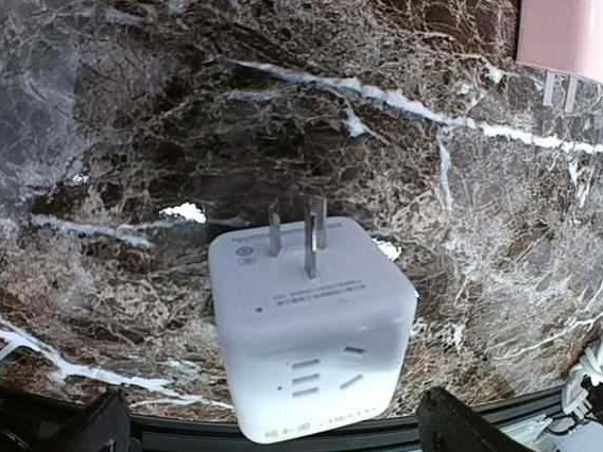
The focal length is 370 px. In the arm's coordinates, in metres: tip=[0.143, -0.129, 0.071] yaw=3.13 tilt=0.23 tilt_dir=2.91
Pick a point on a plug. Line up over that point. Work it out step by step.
Plug: at (314, 308)
Spot straight below the gripper: (274, 401)
Error right in the image ≈ 0.013 m
Error up in the image ≈ 0.028 m
Image right, in the arm's axes = (cos(yaw), sin(yaw)) = (cos(3.13), sin(3.13)) = (-1.000, 0.012)
Image up, in the arm's axes = (-sin(yaw), cos(yaw)) = (-0.012, -1.000)
Move = error right × image right + error up × image up = 0.013 × (-1.000, 0.012) + 0.028 × (-0.012, -1.000) = (-0.013, -0.028) m
Goal = tip + move = (0.143, -0.129) + (-0.013, -0.028) = (0.130, -0.157) m
Distance to move = √((-0.013)² + (-0.028)²) = 0.031 m
Lined up to begin with (within 0.02 m)? 0.031 ≥ 0.02, so no
